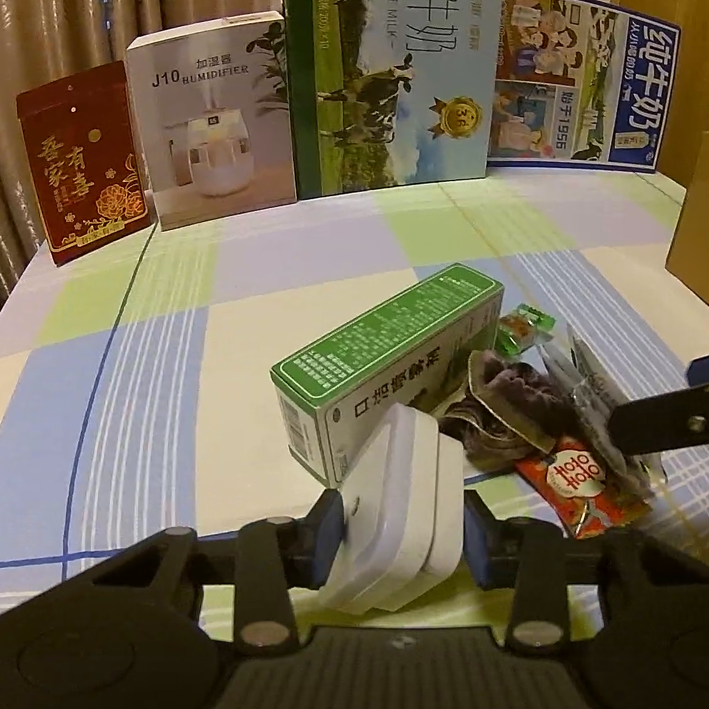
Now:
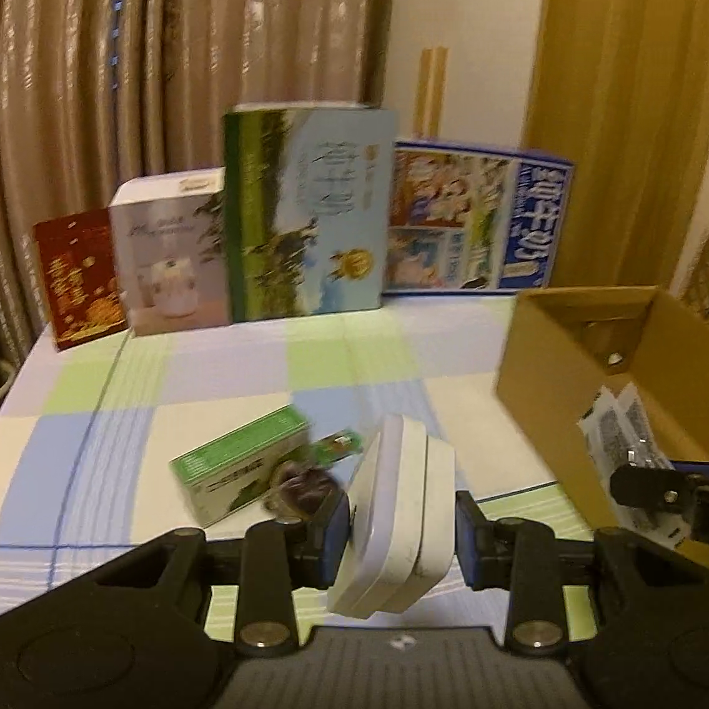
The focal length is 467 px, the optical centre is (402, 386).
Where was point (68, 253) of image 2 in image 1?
[65, 129]
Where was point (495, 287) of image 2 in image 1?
[606, 159]
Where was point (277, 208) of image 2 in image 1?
[361, 39]
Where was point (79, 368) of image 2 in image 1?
[87, 279]
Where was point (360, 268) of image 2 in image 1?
[466, 122]
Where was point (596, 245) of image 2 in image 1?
[686, 127]
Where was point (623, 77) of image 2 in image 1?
out of view
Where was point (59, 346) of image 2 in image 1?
[57, 258]
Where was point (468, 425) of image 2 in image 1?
[657, 302]
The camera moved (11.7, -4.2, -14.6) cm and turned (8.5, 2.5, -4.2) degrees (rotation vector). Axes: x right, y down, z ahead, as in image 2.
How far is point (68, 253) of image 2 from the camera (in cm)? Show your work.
In image 1: (65, 129)
Lens distortion: too large to triangulate
Depth ≈ 44.2 cm
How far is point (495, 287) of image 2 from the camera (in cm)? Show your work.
In image 1: (606, 159)
Lens distortion: too large to triangulate
Depth ≈ 71.1 cm
